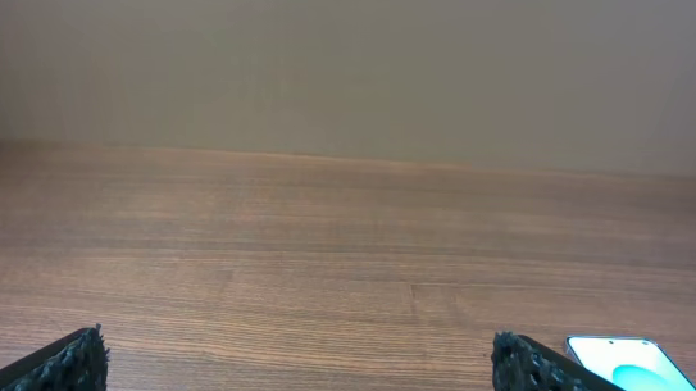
The left/right gap between the gripper fingers and the phone measures 9 inches to the right.
The gripper's remaining advance to be level with the phone is 6 inches.
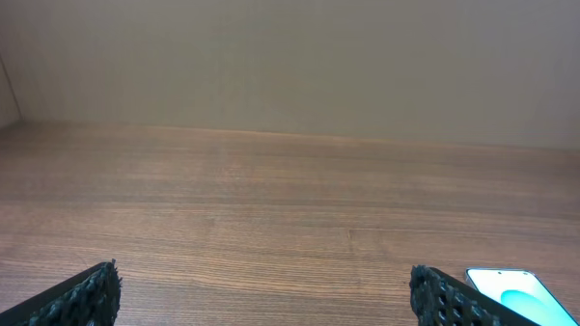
The left/right gap between the gripper fingers and the phone measures 9 inches to the right.
The gripper's remaining advance to be level with the phone is 6 inches.
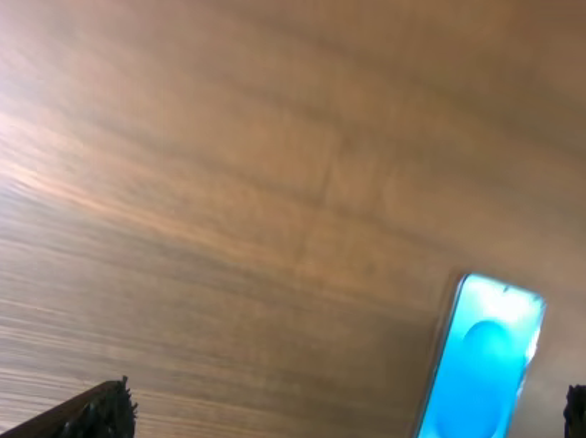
The left/right gap between the gripper fingers and the phone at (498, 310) measures 4 inches to the right.
The gripper's remaining advance to be level with the phone is 8 inches.
